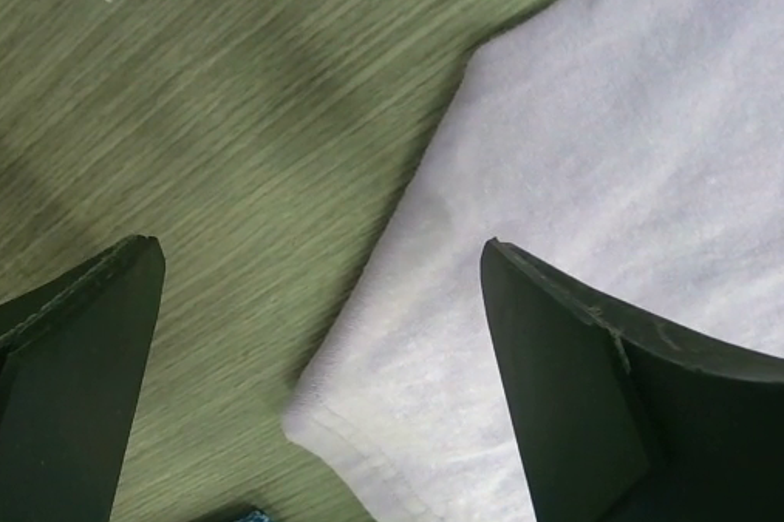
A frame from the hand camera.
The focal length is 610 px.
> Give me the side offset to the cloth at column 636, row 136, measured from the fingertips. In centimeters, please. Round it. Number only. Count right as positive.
9
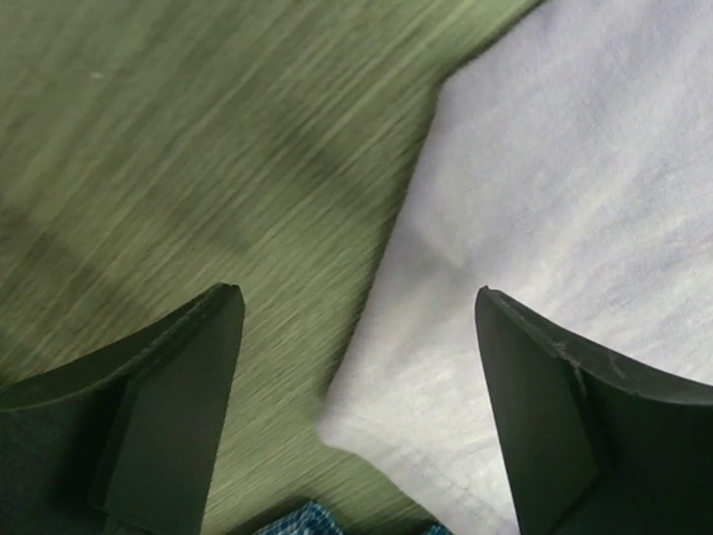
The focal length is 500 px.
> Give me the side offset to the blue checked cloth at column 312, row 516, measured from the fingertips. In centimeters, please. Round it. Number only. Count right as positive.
-2
